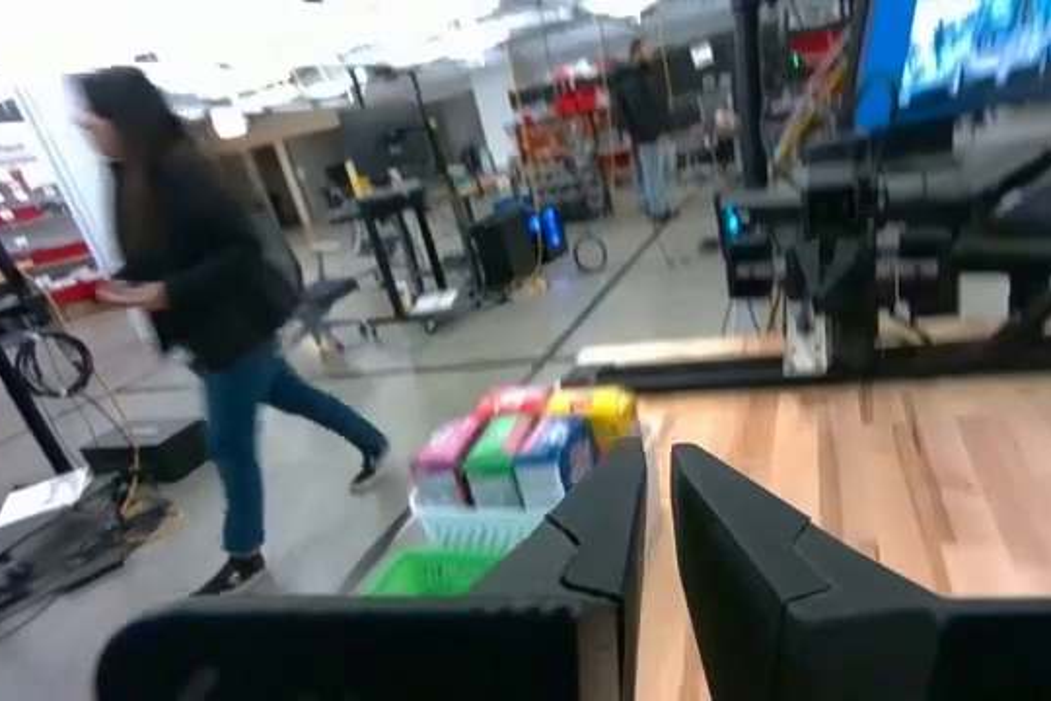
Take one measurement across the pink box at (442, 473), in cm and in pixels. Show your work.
Actual size ≈ 6.8 cm
Edge pixels: (437, 504), (451, 421)
Size in the image = √((451 − 437)² + (504 − 421)²) = 84 px
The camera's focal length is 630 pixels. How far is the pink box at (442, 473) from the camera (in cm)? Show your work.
Distance = focal length × actual size ÷ size in the image = 630 × 6.8 ÷ 84 = 51.0 cm
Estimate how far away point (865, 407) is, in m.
0.623
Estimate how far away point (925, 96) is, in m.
0.837
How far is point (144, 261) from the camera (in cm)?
153.5
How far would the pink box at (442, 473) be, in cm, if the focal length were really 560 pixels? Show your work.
Distance = focal length × actual size ÷ size in the image = 560 × 6.8 ÷ 84 = 45.3 cm
